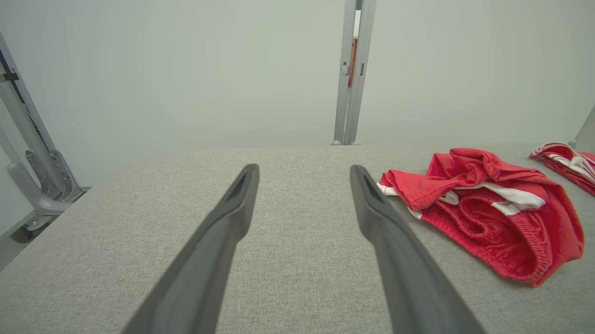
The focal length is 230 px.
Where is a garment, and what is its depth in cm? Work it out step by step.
Location: (500, 209)
Edges: (461, 245), (516, 166)
Span in the image = √((516 - 461)² + (245 - 166)²) = 96 px
Real span ≈ 10.2 cm
Distance = focal length × real span / span in the image = 230 × 10.2 / 96 = 24.4 cm
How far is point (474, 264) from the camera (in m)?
0.233
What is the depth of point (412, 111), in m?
0.764
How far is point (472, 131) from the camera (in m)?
0.813
